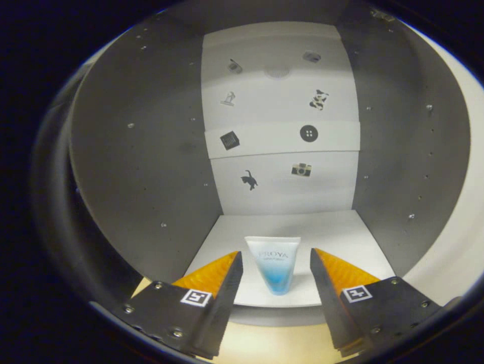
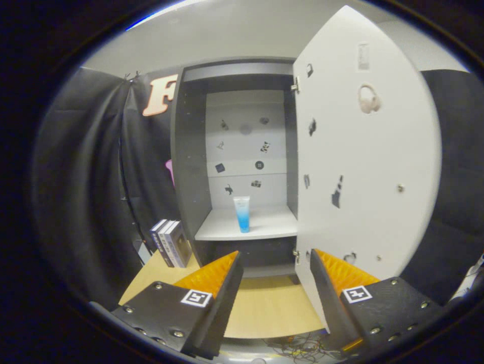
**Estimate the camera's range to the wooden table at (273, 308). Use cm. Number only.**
42.9

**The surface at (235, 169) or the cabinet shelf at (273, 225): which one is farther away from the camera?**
surface at (235, 169)

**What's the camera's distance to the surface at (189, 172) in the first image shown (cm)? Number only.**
32.3

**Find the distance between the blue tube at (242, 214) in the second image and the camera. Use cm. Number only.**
47.8

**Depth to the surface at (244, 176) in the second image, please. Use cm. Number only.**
74.0

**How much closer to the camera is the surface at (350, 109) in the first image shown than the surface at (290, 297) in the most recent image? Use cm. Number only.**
20.4

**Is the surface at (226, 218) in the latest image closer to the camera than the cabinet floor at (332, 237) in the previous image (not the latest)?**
no

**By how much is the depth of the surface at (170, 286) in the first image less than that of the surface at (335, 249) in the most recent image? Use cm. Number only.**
14.7

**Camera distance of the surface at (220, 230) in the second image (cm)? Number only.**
52.4

